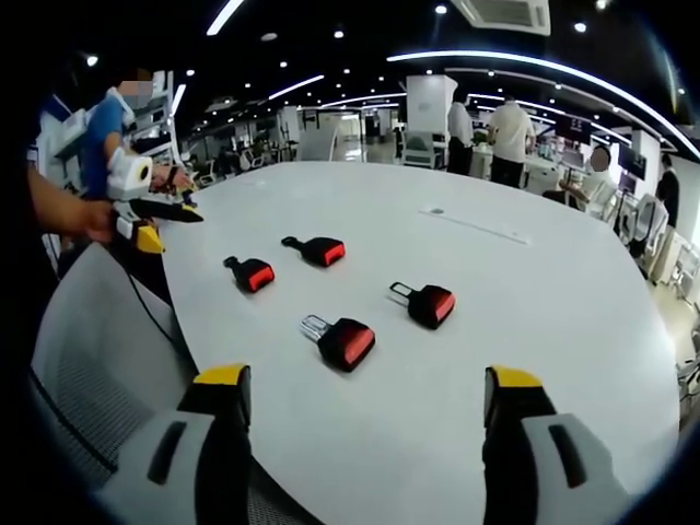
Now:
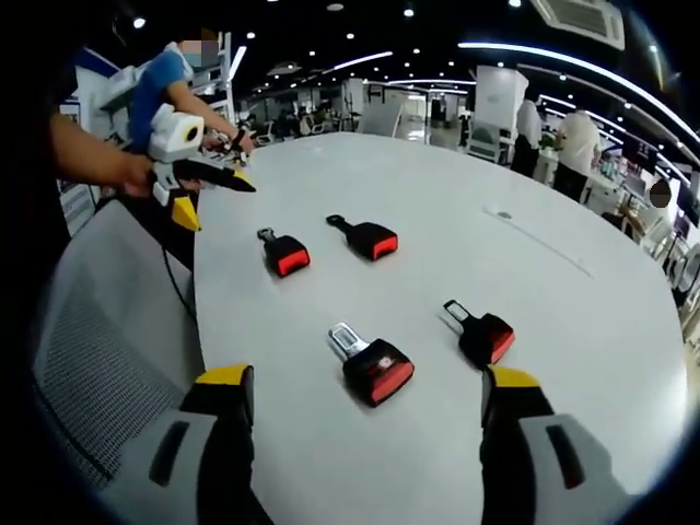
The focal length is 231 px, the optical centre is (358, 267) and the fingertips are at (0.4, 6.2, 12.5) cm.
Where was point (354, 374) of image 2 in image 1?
[327, 347]
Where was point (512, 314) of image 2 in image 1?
[451, 285]
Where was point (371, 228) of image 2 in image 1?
[320, 241]
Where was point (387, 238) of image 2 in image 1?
[335, 246]
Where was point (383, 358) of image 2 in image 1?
[347, 329]
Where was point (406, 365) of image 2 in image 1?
[367, 332]
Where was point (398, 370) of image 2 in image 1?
[362, 337]
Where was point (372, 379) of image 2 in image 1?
[343, 346]
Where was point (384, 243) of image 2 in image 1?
[333, 250]
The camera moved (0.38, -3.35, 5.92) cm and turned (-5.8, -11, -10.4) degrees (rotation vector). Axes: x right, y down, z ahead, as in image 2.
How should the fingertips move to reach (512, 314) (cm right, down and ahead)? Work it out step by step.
Same point in image 1: (451, 285)
Lens distortion: too large to triangulate
Depth by eye ≈ 23.8 cm
Right of the camera ≈ 19.1 cm
Down from the camera ≈ 5.8 cm
From the fingertips = (right, down, depth) - fingertips = (19.1, 5.8, 23.8) - (0.4, 6.2, 12.5) = (18.7, -0.4, 11.3) cm
Between the fingers? no
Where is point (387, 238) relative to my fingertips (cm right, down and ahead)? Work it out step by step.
Same point in image 1: (335, 246)
Lens distortion: small
Corrected for the turn = (335, 246) rotated by (5.8, 11, 10.4) degrees = (386, 222)
Parallax in y = 222 - 238 = -16 px
Pixels from centre = 222 - 267 = -45 px
Depth = (focal length · move down - pixels from centre · move ahead) / parallax = (231 · (-3.35) - (-45) · 5.92) / (-16) = (-773.85 - (-266.4)) / (-16) = -507.45 / (-16) = 31.7 cm
Right of the camera = (x - centre x) · depth / focal length = (387 - 358) · 31.7 / 231 = 4.0 cm
Down from the camera = (y - centre y) · depth / focal length = (238 - 267) · 31.7 / 231 = -4.0 cm
From the fingertips = (right, down, depth) - fingertips = (4.0, -4.0, 31.7) - (0.4, 6.2, 12.5) = (3.6, -10.2, 19.2) cm
Between the fingers? no
